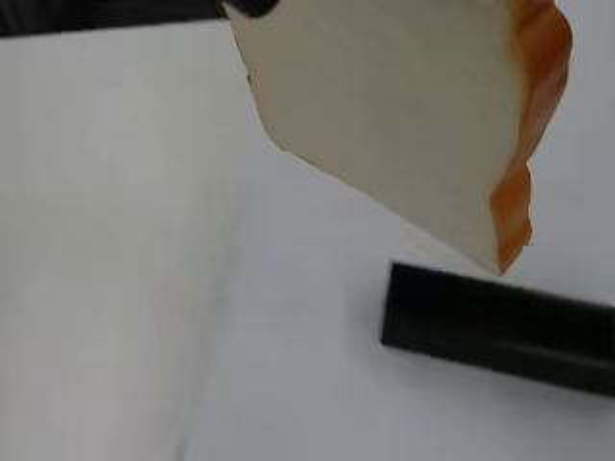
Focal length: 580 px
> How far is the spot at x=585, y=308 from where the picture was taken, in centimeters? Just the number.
29.3
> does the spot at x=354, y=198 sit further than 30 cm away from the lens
Yep
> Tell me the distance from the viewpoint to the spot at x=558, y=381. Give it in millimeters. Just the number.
305
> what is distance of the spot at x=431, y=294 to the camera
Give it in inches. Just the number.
11.7
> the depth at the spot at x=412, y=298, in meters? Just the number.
0.297
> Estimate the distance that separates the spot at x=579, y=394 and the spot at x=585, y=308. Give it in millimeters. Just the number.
57
